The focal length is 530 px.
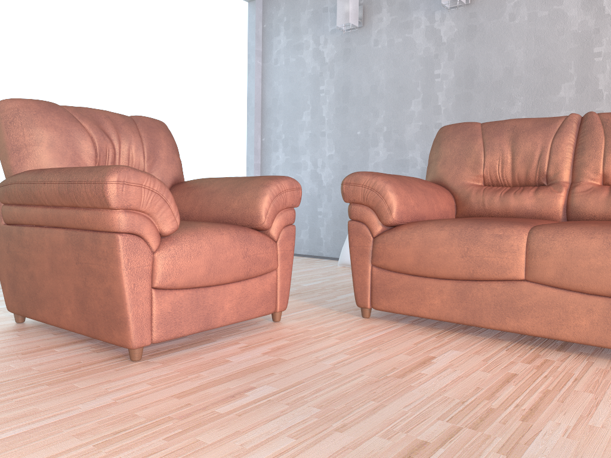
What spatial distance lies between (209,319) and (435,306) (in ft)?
2.93

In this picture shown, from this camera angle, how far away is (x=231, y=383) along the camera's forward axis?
151cm

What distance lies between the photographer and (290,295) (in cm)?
287

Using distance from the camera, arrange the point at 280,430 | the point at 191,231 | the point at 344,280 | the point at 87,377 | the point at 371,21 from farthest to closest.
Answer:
the point at 371,21 > the point at 344,280 > the point at 191,231 > the point at 87,377 > the point at 280,430

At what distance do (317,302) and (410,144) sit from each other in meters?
1.85

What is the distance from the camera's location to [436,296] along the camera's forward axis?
6.96ft

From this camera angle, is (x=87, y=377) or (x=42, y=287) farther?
(x=42, y=287)

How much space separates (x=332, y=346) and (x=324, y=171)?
2.81 meters

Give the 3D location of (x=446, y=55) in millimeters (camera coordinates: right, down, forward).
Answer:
(1030, -1270, 3863)

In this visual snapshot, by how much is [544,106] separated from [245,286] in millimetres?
2511

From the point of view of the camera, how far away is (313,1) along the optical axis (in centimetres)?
457

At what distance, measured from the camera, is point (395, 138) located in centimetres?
414

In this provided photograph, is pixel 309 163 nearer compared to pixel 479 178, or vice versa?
pixel 479 178

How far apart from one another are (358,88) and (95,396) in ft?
11.4

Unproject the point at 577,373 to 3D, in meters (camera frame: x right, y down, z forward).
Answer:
(0.85, 0.45, 1.66)

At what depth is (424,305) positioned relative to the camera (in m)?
2.15

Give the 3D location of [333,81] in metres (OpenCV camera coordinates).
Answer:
(0.24, -1.25, 4.47)

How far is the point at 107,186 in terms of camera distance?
5.11 feet

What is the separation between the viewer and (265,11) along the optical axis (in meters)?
4.91

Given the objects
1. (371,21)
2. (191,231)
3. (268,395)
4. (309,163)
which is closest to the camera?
(268,395)

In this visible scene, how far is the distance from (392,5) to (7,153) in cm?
312

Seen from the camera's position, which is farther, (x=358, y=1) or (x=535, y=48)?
(x=358, y=1)

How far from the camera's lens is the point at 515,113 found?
11.8ft
